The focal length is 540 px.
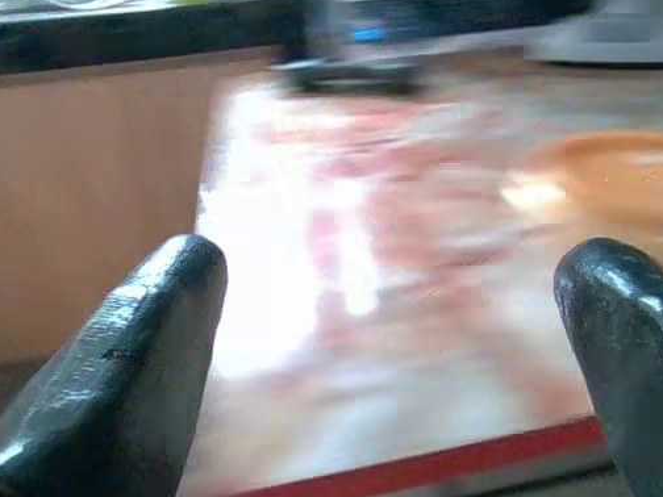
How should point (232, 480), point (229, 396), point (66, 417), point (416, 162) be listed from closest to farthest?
point (66, 417) < point (232, 480) < point (229, 396) < point (416, 162)

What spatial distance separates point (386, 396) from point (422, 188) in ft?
0.707

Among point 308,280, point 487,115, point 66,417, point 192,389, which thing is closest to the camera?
point 66,417

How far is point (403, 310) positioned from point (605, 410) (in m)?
0.177

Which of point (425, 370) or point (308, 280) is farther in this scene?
point (308, 280)

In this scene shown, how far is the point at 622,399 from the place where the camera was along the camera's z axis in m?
0.077

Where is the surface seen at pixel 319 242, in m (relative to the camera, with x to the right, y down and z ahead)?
(-0.008, -0.004, 0.331)

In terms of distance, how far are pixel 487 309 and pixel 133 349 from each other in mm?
213

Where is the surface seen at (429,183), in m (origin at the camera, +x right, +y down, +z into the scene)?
(0.074, -0.049, 0.402)

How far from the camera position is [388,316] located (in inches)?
10.13

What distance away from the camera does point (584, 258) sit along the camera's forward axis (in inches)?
3.59

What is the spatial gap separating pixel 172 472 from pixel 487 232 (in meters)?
0.275

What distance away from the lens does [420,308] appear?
0.262 meters

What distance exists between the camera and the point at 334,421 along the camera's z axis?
7.96 inches

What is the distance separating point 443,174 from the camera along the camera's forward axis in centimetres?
41.6

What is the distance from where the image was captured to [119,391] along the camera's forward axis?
0.063 m

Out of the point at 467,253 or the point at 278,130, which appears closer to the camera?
the point at 467,253

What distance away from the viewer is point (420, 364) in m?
0.225

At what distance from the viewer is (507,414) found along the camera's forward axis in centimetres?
19.6

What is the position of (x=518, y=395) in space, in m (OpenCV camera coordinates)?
(0.072, 0.056, 0.204)

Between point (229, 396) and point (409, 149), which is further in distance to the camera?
point (409, 149)
